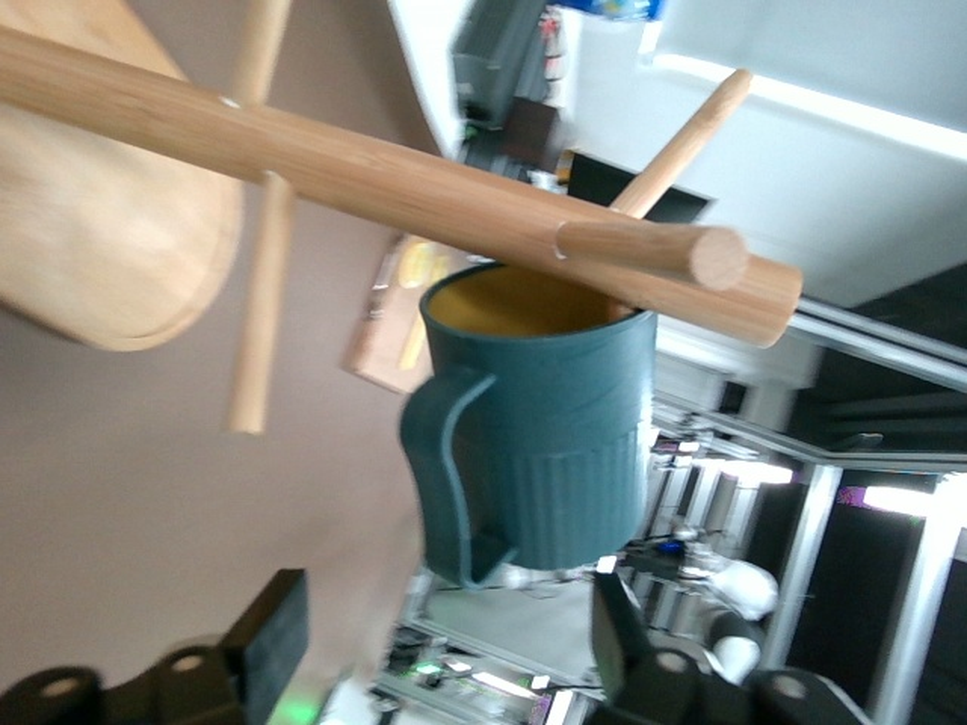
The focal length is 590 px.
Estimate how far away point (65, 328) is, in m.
0.280
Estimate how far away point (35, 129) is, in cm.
23.4
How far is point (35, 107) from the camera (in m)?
0.180
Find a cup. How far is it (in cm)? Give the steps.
Location: (525, 429)
Edges: (401, 421), (645, 436)
Apparent size = sqrt((645 - 401)^2 + (436 - 421)^2) = 244 px
True size: about 7.9 cm
Depth = focal length * true size / apparent size = 590 * 7.9 / 244 = 19.1 cm
